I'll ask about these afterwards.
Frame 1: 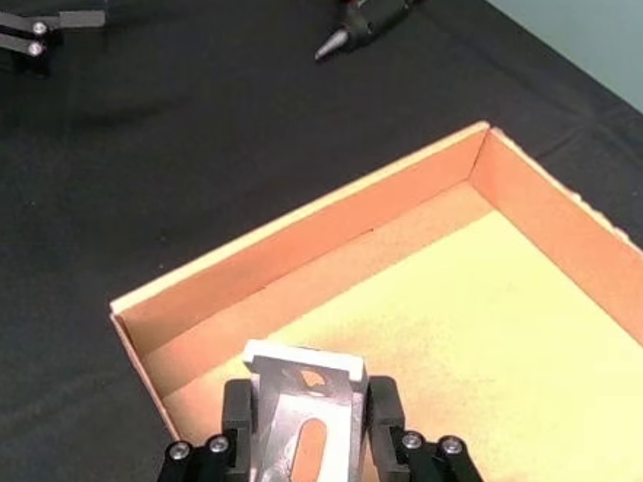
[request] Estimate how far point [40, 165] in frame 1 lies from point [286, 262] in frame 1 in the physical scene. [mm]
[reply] Approximately 149 mm.
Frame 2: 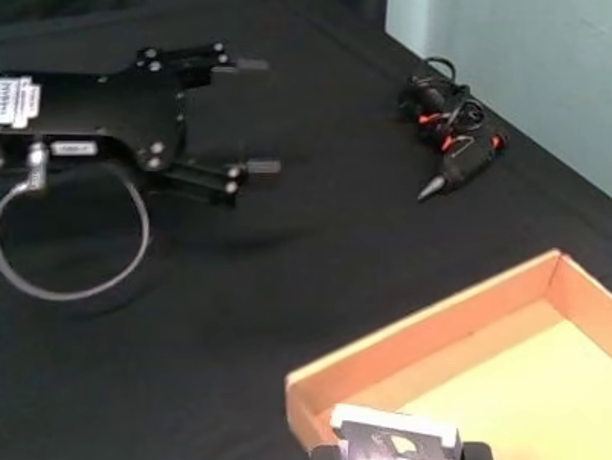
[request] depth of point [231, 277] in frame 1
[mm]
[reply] Point [231, 277] in frame 1 sits about 244 mm away.
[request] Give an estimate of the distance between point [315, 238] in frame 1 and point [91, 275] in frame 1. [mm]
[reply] Close to 107 mm.
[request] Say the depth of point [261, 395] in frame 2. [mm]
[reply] Point [261, 395] in frame 2 sits about 339 mm away.
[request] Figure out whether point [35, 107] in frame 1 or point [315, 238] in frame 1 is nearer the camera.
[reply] Point [315, 238] in frame 1, I think.
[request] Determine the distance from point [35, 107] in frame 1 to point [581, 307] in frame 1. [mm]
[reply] About 311 mm apart.
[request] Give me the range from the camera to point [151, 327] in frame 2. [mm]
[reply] About 375 mm from the camera.
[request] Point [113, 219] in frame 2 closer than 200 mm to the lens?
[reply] No
